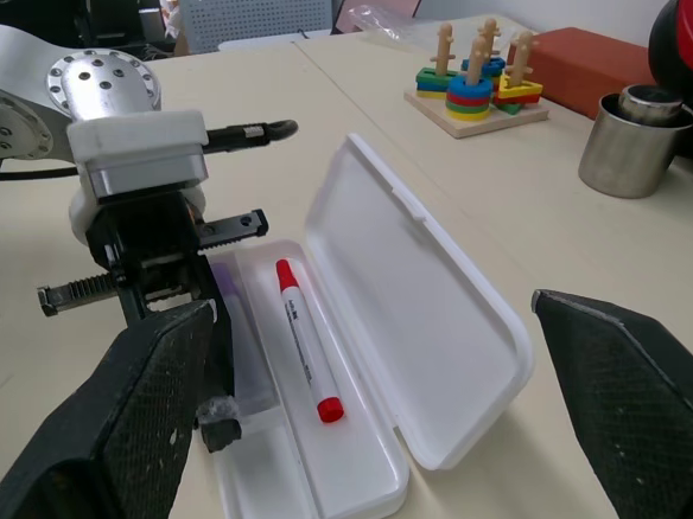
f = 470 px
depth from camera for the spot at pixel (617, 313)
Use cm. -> 7.9 cm
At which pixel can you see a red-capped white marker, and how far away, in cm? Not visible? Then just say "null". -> (305, 338), 29.3 cm
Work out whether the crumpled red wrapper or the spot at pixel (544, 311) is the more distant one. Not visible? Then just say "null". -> null
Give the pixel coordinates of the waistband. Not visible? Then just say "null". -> null
